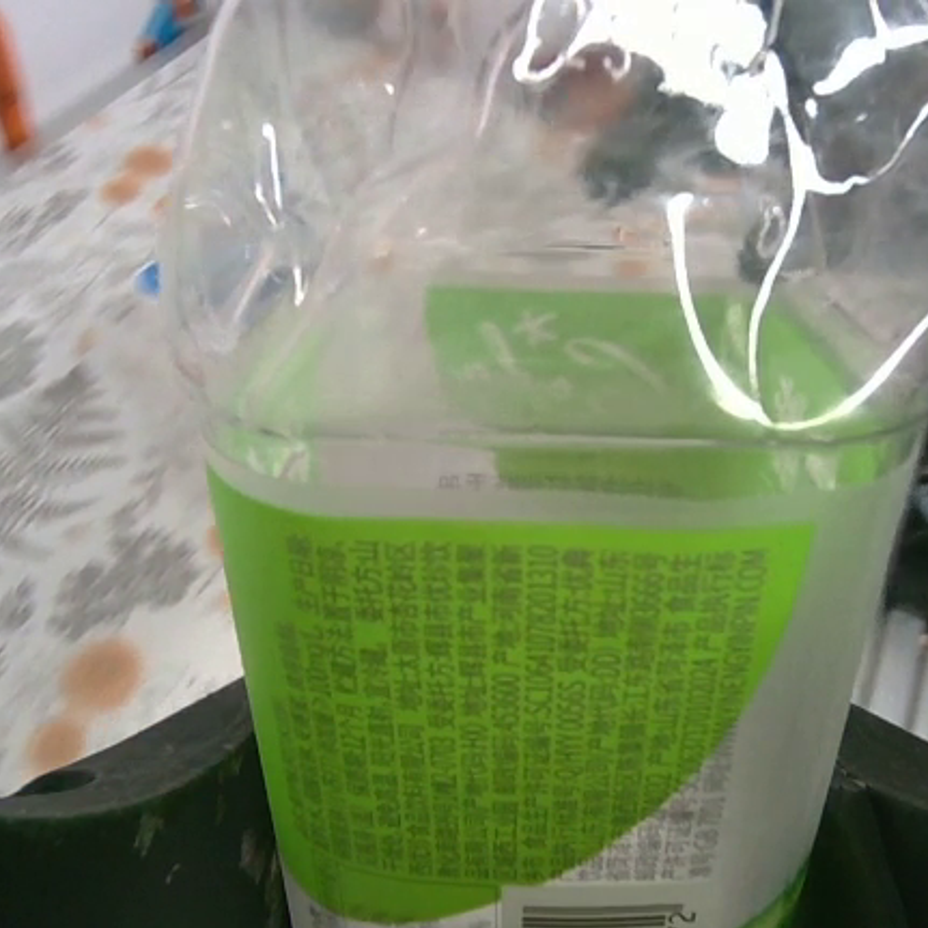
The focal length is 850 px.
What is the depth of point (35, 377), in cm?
55.0
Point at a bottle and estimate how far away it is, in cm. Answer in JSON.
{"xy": [569, 300], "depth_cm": 5.7}
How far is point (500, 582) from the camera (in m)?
0.058
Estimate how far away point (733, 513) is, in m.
0.057
